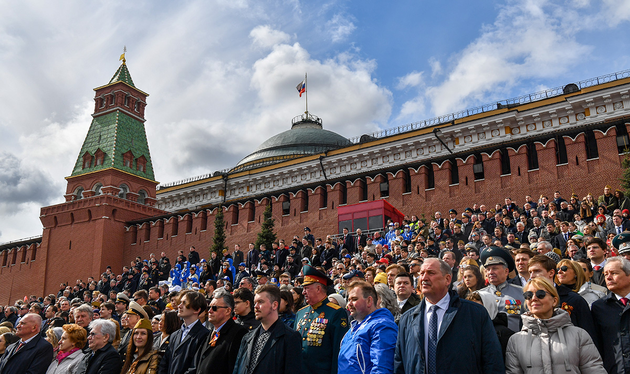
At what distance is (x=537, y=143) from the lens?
20.3 m

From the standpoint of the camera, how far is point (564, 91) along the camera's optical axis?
2528 centimetres

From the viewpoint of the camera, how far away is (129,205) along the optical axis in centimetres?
3156

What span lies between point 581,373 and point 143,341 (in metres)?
4.31

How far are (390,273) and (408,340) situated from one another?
2.59 meters

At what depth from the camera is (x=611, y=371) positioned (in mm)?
4098

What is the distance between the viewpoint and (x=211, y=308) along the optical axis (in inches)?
207

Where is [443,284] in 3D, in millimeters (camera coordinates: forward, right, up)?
(3947, 974, -737)

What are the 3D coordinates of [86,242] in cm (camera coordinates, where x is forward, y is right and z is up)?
(3000, -1319, -321)

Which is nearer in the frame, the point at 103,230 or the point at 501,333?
the point at 501,333

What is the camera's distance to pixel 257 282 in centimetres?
1043

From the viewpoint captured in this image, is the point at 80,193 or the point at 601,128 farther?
the point at 80,193

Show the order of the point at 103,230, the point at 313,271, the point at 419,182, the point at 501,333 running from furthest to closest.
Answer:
1. the point at 103,230
2. the point at 419,182
3. the point at 313,271
4. the point at 501,333

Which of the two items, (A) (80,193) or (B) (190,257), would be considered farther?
(A) (80,193)

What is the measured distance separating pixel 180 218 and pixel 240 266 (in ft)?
47.4

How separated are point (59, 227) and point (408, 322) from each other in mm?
32147

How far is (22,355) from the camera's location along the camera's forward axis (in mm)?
6480

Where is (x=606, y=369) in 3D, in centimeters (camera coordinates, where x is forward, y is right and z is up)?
(413, 232, -145)

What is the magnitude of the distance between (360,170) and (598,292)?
77.3ft

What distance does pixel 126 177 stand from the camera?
108 feet

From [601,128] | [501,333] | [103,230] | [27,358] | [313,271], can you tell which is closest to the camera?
[501,333]

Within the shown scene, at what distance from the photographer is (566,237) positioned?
410 inches

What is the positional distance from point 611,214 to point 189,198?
27.8 metres
